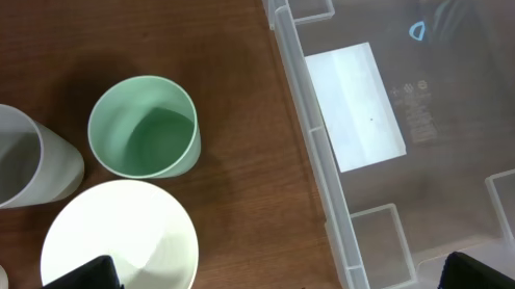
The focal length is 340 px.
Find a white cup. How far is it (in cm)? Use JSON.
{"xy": [16, 164], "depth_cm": 30.1}
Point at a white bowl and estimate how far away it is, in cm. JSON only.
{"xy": [124, 220], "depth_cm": 30.5}
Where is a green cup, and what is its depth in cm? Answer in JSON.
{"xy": [143, 121], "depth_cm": 30.6}
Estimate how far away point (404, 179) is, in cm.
33.5
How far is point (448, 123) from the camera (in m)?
0.348
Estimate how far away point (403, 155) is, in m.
0.339
